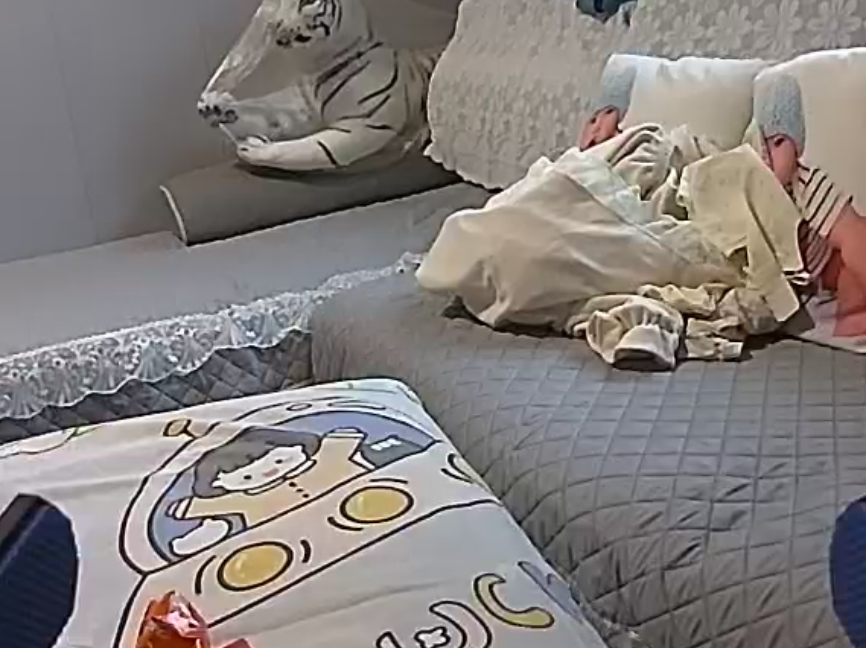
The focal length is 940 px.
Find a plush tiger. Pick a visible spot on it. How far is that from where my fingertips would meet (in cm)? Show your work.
Where the fingertips would meet: pixel (466, 492), depth ≈ 12.9 cm
Plush tiger: pixel (302, 93), depth ≈ 234.2 cm
Forward = object depth − fingertip depth = 234.2 − 12.9 = 221.3 cm
Right of the fingertips ≈ -39.8 cm
Down from the fingertips ≈ -39.6 cm
Distance = √(forward² + right² + down²) = √(221.3² + (-39.8)² + (-39.6)²) = 228.3 cm
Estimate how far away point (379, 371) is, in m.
1.272
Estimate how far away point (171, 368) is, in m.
1.513
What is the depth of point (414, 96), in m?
2.450
